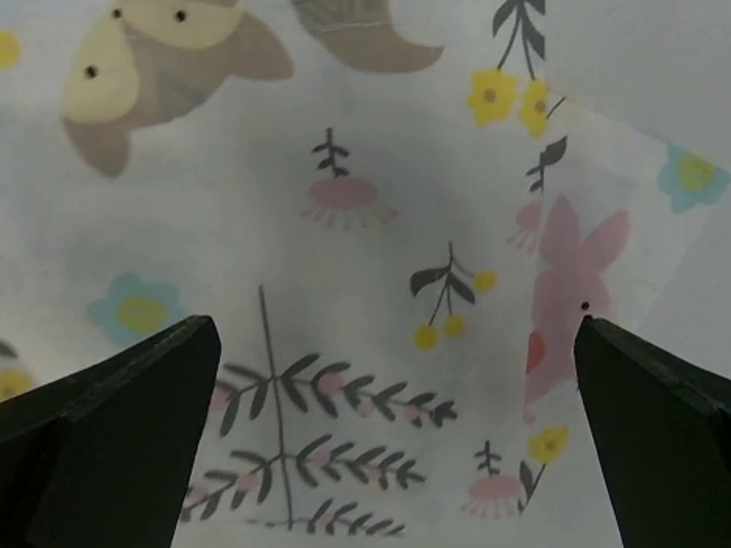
[INFO] lens-to-spot at (497,75) distance: 15.7 centimetres
[INFO] the mat at (304,262) depth: 17.6 centimetres
[INFO] less depth (the spot at (694,424) vs the spot at (340,397)): The spot at (694,424)
[INFO] 3D distance between the mat at (304,262) and the spot at (709,226): 12.2 centimetres
[INFO] range to the spot at (192,525): 21.4 centimetres
[INFO] measured distance the spot at (694,424) to the spot at (192,525): 17.7 centimetres
[INFO] range to the spot at (614,394): 11.9 centimetres
[INFO] camera-to-spot at (709,226) distance: 18.1 centimetres
